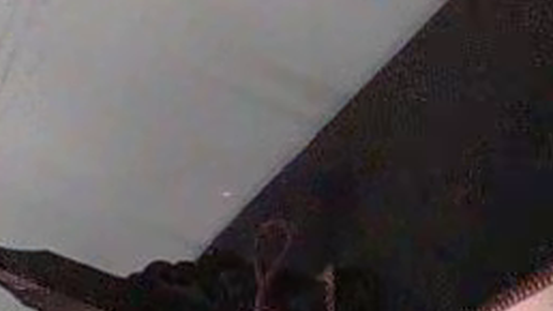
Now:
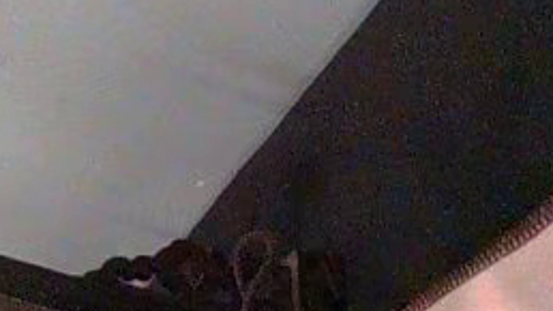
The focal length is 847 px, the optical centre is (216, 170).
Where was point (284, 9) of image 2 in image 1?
[328, 26]
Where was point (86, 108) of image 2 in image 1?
[122, 111]
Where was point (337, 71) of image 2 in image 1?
[377, 91]
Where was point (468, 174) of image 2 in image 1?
[515, 200]
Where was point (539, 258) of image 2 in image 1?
out of view
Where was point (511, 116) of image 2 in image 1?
out of view
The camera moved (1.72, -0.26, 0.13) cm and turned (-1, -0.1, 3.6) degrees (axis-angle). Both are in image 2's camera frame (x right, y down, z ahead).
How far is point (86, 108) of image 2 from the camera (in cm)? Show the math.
Same point in image 1: (122, 111)
Lens distortion: small
Without the rotation = (122, 111) rotated by (1, 0.1, -3.6) degrees = (119, 102)
Disparity in x = 119 - 86 = 33 px
Pixels from centre = 119 - 216 = -97 px
Depth = (focal length * move right - pixels from centre * move ahead) / disparity = (847 * 1.72 - (-97) * 0.13) / 33 = (1456.84 - (-12.61)) / 33 = 1469.45 / 33 = 44.5 cm
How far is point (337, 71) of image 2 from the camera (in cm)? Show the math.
Same point in image 1: (377, 91)
Lens distortion: small
Without the rotation = (377, 91) rotated by (1, 0.1, -3.6) degrees = (373, 66)
Disparity in x = 373 - 337 = 36 px
Pixels from centre = 373 - 216 = 157 px
Depth = (focal length * move right - pixels from centre * move ahead) / disparity = (847 * 1.72 - 157 * 0.13) / 36 = (1456.84 - 20.41) / 36 = 1436.43 / 36 = 39.9 cm
